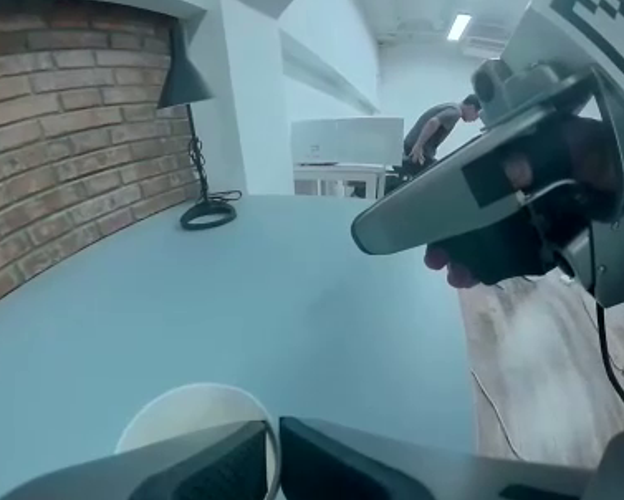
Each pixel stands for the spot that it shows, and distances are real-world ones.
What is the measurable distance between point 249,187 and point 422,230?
88.9cm

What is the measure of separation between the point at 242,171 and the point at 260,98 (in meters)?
0.329

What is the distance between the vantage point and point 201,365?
211 millimetres

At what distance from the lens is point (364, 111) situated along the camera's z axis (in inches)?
160.88

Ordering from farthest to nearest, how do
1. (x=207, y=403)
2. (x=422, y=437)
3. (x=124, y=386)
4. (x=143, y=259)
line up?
(x=143, y=259) > (x=124, y=386) > (x=422, y=437) > (x=207, y=403)

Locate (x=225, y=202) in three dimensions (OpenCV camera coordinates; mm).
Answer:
(-264, -154, 758)

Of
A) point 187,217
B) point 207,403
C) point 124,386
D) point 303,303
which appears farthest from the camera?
point 187,217

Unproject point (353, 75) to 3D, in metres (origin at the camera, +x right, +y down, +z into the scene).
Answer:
(0.486, -1.877, 2.529)

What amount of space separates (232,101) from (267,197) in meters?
0.371

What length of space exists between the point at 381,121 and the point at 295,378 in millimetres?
1387

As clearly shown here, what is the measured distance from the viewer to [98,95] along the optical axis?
0.504 meters

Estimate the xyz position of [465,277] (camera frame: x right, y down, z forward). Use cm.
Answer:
(9.8, 1.4, 15.0)

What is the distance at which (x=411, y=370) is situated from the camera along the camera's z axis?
21.2cm

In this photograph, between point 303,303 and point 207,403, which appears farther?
point 303,303

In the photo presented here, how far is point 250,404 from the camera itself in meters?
0.101

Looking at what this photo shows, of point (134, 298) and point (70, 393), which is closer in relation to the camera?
point (70, 393)

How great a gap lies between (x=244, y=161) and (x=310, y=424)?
0.927 meters

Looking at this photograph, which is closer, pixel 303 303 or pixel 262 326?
pixel 262 326

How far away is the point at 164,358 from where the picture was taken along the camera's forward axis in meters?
0.214

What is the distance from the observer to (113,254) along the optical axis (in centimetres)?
46.3

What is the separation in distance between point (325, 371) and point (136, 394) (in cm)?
18.2

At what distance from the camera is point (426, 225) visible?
0.119m

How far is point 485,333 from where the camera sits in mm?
1157
